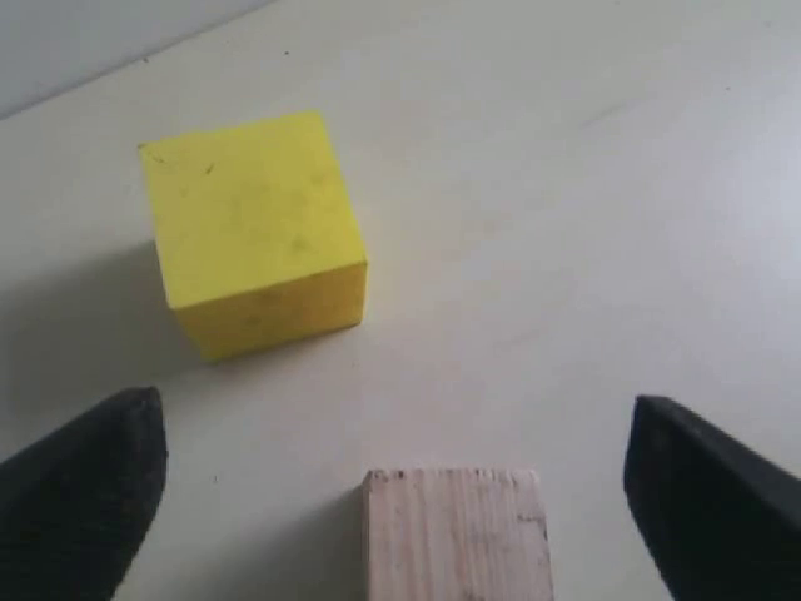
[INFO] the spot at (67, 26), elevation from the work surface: 2.9 cm.
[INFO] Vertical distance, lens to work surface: 23.1 cm.
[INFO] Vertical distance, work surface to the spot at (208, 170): 5.8 cm.
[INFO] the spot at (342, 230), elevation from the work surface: 5.9 cm.
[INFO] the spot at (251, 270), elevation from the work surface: 5.9 cm.
